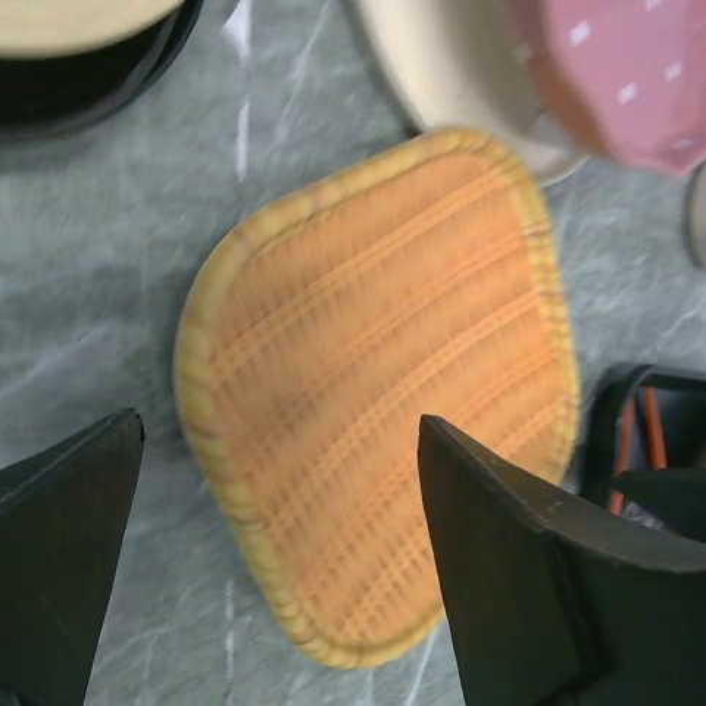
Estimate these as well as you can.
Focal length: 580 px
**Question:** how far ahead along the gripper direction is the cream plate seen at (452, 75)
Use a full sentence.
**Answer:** Ignoring sideways offset, the cream plate seen at (452, 75) is ahead of the fingertips along the tool axis by 175 mm.

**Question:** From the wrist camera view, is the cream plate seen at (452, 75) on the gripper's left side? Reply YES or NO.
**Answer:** NO

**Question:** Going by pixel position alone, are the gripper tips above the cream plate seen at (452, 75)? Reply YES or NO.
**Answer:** NO.

